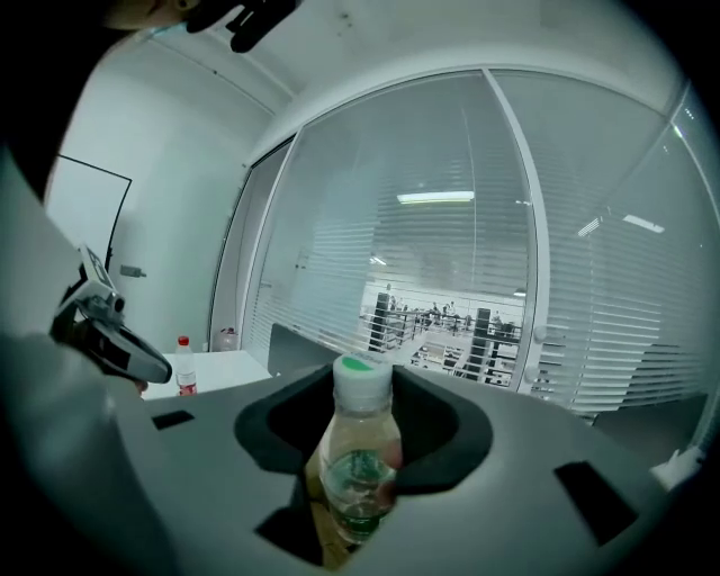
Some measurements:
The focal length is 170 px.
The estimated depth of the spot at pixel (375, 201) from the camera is 23 in.
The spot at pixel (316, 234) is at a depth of 28 in.
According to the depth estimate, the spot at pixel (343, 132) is 29 in from the camera.
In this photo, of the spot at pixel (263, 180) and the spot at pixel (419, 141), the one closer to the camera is the spot at pixel (419, 141).
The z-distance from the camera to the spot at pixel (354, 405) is 3 in.
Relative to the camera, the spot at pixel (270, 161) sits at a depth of 54 in.
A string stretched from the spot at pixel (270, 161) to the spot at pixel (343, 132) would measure 44 in.
